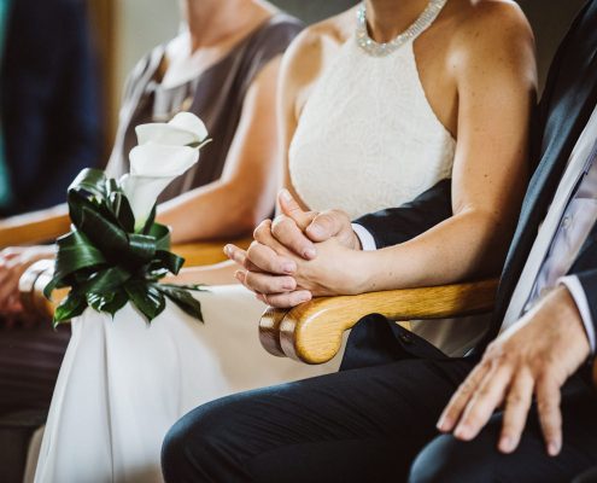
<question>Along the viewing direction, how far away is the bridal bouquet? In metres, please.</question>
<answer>2.20 metres</answer>
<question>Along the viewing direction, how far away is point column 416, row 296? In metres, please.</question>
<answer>2.00 metres</answer>
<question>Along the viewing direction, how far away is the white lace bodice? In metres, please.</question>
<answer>2.35 metres</answer>
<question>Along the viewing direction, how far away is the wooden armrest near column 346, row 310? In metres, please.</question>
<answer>1.92 metres</answer>
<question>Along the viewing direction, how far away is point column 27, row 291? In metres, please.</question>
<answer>2.30 metres</answer>
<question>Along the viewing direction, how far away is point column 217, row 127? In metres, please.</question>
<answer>2.93 metres</answer>
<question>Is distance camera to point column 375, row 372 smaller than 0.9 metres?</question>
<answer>Nope</answer>
